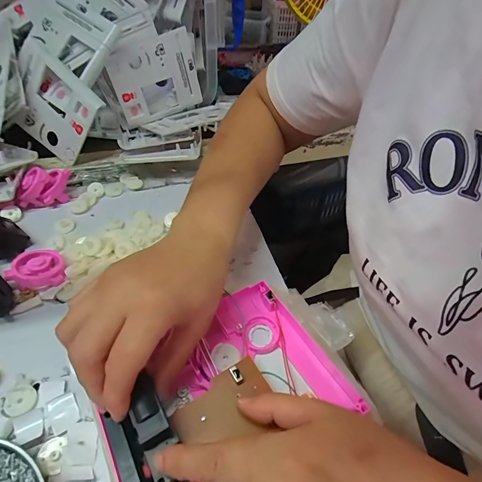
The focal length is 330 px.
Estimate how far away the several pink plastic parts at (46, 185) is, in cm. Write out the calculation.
Edge pixels: (15, 198), (69, 198)
True size ≈ 7.3 cm
Apparent size = 69 − 15 = 54 px
Depth = focal length × true size / apparent size = 330 × 7.3 / 54 = 44.6 cm
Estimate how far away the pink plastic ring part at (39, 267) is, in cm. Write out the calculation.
Edge pixels: (3, 275), (66, 275)
True size ≈ 6.7 cm
Apparent size = 66 − 3 = 63 px
Depth = focal length × true size / apparent size = 330 × 6.7 / 63 = 35.1 cm
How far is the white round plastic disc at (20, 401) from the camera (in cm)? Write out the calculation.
Edge pixels: (2, 409), (37, 393)
True size ≈ 3.1 cm
Apparent size = √((37 − 2)² + (409 − 393)²) = 38 px
Depth = focal length × true size / apparent size = 330 × 3.1 / 38 = 26.9 cm
